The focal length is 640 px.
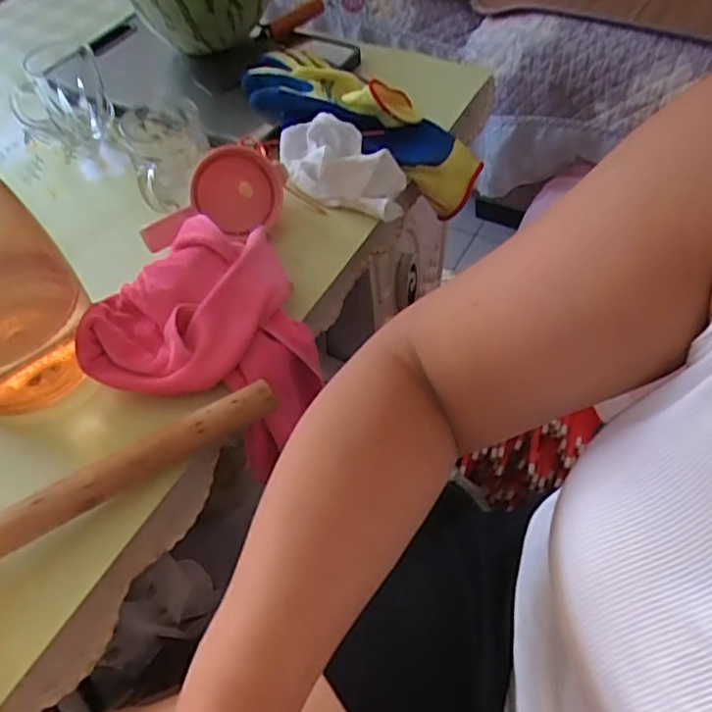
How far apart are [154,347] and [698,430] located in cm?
40.4

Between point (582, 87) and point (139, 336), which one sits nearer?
point (139, 336)

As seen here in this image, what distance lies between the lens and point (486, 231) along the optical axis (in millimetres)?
1403

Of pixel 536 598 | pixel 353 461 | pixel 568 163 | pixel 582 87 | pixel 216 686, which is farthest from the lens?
pixel 568 163

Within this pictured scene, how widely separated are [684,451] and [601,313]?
0.07 metres

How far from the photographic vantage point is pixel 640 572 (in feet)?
0.92

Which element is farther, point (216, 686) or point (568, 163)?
point (568, 163)

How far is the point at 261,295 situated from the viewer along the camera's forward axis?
0.52 m

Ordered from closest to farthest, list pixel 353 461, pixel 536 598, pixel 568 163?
pixel 353 461 → pixel 536 598 → pixel 568 163

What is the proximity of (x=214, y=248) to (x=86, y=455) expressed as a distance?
0.639 feet

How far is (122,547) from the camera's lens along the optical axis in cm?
45.3

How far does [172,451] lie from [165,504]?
0.145 ft

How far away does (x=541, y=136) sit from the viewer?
3.648 ft

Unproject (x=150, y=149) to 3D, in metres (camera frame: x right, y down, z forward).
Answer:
(-0.192, -0.193, 0.594)

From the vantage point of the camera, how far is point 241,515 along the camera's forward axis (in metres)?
0.87

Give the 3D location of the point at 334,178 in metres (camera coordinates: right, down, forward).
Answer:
(-0.021, -0.178, 0.634)

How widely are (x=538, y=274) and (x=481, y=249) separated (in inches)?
45.15

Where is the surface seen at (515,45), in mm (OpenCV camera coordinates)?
(275, -536, 1098)

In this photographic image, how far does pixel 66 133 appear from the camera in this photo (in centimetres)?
75.2

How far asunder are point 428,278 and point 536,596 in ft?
2.18

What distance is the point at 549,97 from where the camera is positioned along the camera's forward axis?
42.77 inches

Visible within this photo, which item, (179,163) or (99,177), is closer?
(179,163)

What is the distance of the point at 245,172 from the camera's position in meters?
0.61
